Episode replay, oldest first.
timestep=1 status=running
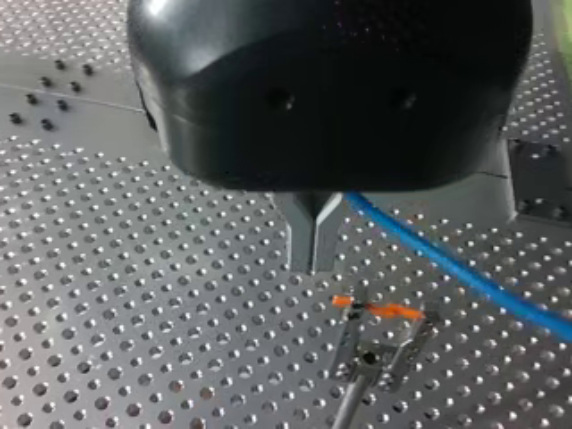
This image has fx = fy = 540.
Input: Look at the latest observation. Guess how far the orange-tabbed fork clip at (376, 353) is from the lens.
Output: 9.2 inches
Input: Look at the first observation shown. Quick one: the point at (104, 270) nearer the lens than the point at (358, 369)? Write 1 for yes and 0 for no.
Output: 0
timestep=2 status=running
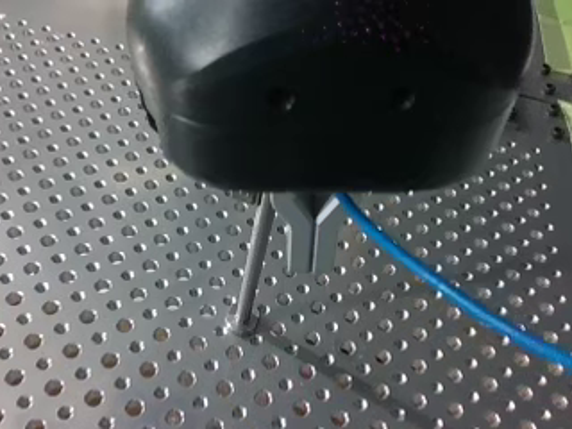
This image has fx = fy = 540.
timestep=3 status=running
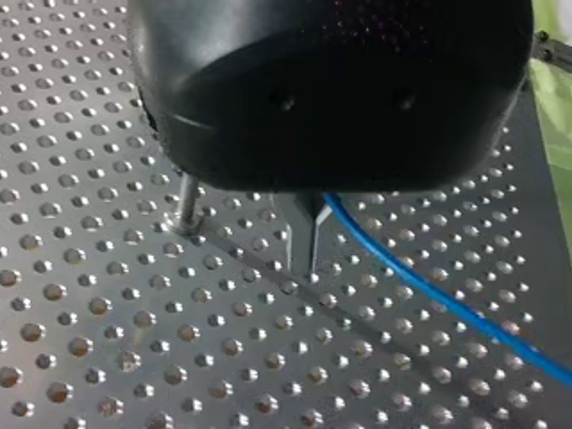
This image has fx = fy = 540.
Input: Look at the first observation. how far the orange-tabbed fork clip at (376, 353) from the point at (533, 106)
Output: 17.3 inches
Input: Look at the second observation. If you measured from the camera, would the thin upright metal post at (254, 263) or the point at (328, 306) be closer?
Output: the thin upright metal post at (254, 263)
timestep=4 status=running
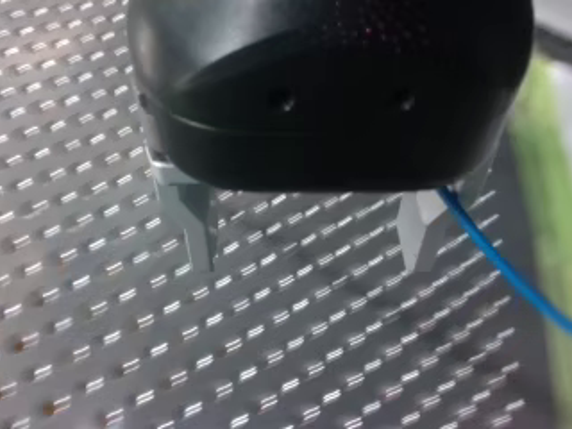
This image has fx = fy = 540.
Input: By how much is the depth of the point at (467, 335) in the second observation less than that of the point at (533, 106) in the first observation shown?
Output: 10.1 inches
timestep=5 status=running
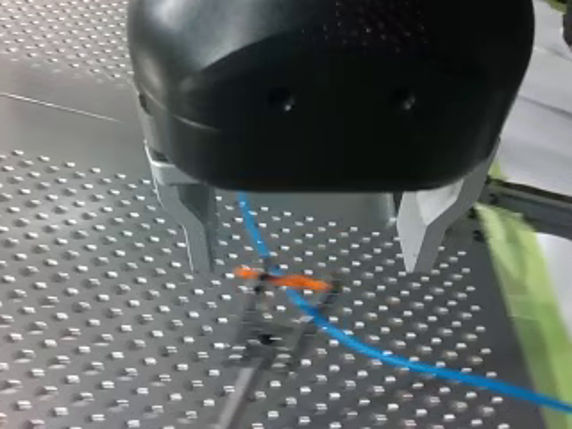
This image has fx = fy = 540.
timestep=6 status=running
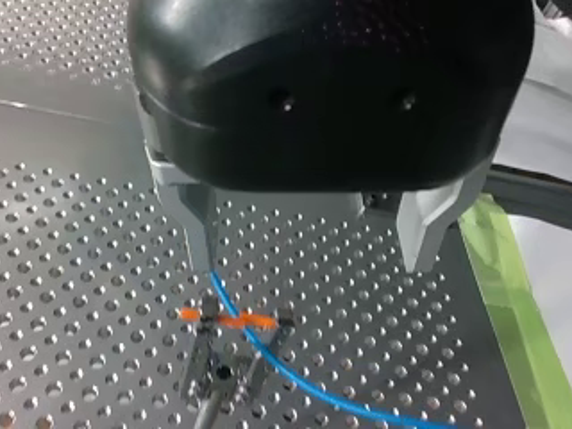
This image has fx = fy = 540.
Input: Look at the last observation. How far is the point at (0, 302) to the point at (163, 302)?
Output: 3.9 inches
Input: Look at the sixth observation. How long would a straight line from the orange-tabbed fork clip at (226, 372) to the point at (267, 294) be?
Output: 6.9 inches
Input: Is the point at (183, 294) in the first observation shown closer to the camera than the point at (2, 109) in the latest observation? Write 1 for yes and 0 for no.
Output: 1
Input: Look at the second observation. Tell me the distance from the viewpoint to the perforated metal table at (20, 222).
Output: 12.4 inches
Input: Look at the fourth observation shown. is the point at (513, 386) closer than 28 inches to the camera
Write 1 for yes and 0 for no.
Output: 1
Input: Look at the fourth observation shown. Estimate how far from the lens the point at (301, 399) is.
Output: 9.2 inches
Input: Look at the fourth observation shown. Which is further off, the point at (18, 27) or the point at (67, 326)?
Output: the point at (18, 27)
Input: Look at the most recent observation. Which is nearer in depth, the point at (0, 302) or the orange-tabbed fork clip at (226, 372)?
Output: the orange-tabbed fork clip at (226, 372)
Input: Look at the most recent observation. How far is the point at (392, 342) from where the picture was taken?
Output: 15.4 inches
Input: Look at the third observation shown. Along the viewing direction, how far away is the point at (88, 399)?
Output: 8.3 inches
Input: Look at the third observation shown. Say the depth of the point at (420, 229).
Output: 12.6 inches
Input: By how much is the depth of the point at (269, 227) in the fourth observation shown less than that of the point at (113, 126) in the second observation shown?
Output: 3.7 inches
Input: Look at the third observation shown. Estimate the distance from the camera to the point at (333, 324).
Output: 10.3 inches
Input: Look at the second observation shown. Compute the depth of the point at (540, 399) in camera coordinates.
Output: 11.8 inches
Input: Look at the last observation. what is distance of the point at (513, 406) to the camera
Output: 15.0 inches
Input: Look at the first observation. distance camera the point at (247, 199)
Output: 17.8 inches
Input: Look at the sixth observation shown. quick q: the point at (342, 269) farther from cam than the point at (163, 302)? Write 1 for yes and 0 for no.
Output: 1
